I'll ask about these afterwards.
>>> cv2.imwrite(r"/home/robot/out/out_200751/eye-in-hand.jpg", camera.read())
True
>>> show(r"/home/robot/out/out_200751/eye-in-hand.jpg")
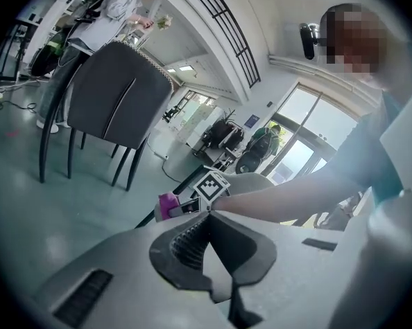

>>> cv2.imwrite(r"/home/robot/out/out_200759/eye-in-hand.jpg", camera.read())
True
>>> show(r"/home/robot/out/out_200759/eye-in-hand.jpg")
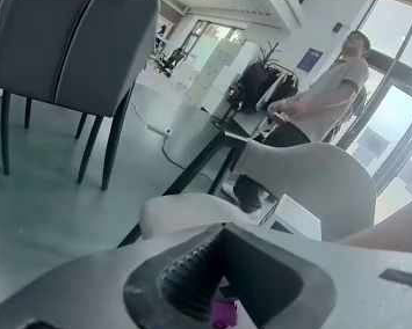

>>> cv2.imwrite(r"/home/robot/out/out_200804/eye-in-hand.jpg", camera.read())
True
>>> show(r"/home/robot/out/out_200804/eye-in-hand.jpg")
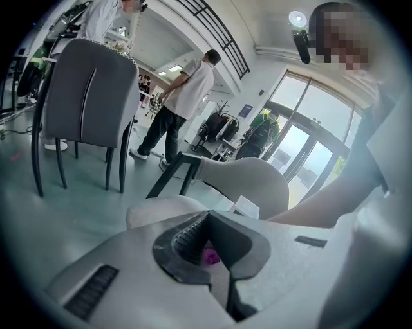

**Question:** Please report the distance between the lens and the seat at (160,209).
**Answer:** 0.29 metres

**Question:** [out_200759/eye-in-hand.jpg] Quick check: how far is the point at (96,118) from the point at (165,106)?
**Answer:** 1.93 metres

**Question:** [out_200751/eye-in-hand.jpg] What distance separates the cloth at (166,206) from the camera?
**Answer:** 0.30 metres

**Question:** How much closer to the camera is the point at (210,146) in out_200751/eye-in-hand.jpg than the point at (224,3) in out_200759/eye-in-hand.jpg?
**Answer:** 0.52 metres

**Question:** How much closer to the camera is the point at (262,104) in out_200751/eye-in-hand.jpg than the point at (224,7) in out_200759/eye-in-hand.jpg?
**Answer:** 0.95 metres

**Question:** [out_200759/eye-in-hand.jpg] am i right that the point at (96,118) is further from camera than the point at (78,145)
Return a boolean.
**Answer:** false

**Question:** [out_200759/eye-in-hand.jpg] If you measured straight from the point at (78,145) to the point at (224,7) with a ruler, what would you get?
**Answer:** 5.42 metres

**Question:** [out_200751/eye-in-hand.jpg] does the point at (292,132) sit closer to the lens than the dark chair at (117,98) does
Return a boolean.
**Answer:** false

